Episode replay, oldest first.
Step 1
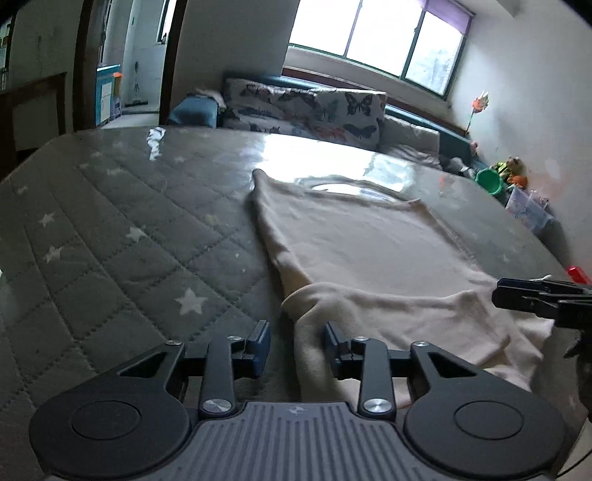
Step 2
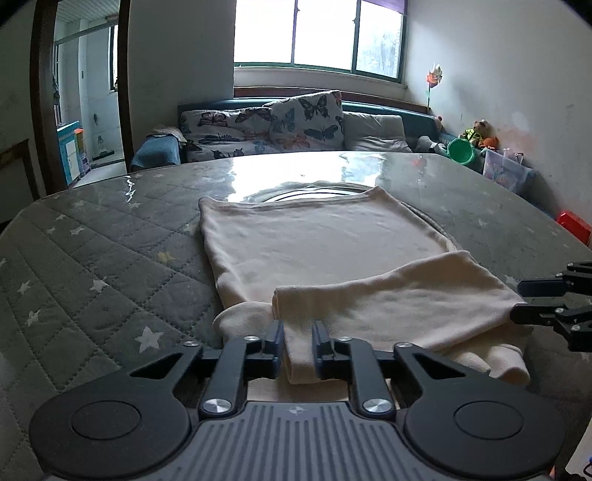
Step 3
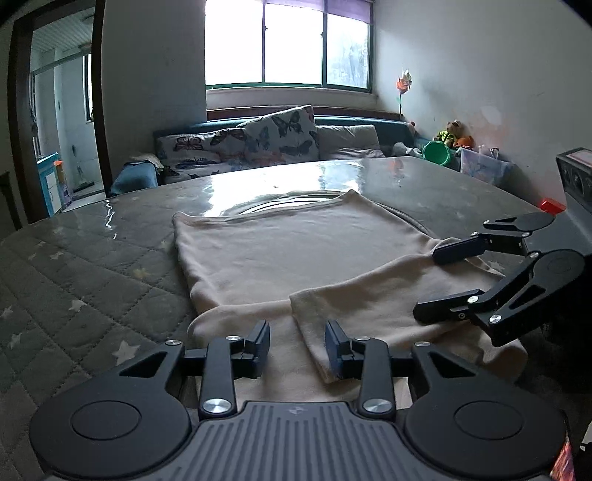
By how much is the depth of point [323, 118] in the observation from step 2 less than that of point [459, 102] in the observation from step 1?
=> 2.1 feet
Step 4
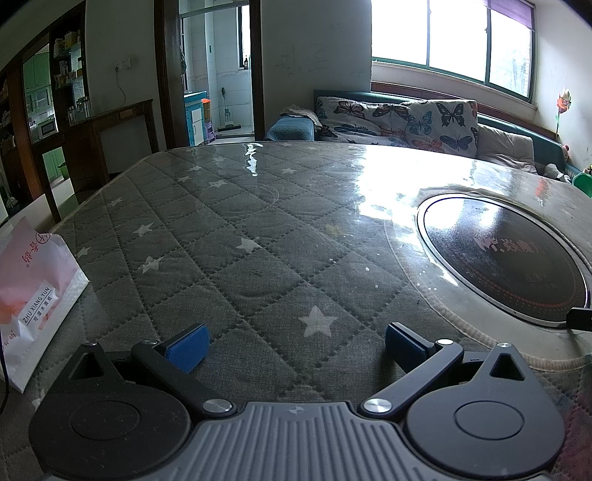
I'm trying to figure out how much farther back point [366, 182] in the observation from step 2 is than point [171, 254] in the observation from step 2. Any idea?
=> 0.7 feet
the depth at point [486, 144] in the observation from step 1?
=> 7.2 feet
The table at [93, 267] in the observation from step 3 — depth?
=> 0.9 feet
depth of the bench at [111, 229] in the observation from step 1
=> 0.7 feet
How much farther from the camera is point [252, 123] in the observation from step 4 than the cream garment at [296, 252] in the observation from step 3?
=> 11.5 feet
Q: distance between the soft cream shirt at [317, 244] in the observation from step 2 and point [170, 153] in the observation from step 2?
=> 3.9 feet
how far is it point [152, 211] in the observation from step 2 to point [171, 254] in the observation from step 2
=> 0.4 feet
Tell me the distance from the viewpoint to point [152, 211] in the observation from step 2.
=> 1.2 feet
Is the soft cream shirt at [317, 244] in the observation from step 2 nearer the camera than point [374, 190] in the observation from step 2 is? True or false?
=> True
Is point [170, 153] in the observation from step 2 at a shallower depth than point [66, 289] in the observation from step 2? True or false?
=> False
